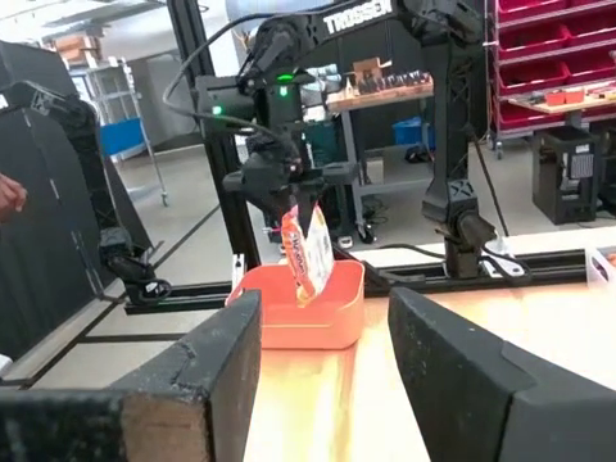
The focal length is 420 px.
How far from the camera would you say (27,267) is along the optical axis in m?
2.406

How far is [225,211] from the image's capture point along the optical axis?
0.683 metres

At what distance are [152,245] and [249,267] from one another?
10.215 ft

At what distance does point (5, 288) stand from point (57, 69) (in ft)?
5.170

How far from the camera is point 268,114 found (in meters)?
0.502

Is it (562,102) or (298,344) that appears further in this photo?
(562,102)

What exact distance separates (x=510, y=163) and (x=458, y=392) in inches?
165.25

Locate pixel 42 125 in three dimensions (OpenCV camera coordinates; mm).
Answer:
(-1760, -703, 2644)

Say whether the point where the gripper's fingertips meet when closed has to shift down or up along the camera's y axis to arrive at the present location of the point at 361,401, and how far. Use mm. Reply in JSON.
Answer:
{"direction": "down", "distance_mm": 185}

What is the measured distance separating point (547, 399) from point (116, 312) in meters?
2.951

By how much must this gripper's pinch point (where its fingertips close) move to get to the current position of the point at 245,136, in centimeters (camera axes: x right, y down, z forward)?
(-8.1, -13.4, 39.5)

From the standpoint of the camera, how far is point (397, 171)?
3.185 meters

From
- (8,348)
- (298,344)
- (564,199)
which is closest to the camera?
(298,344)

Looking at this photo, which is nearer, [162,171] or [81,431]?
[81,431]

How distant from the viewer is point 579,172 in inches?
100.20

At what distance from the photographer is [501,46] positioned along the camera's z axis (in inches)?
144.30

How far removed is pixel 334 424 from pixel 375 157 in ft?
9.999

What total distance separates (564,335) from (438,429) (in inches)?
22.12

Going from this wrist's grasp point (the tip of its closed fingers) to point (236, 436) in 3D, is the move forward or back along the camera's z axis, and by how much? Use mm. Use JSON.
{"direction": "back", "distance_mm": 33}

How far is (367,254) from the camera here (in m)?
0.849

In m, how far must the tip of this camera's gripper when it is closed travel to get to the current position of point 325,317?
0.479

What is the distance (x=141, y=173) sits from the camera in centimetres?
496.9

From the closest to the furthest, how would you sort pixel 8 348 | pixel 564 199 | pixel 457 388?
pixel 457 388 → pixel 8 348 → pixel 564 199

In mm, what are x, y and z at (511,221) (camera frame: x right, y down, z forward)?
(1311, -62, 2763)

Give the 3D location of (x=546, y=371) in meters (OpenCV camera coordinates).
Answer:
(0.036, 0.021, 0.065)

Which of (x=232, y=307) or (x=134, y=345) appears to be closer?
(x=232, y=307)

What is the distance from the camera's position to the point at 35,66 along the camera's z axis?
2.637 metres
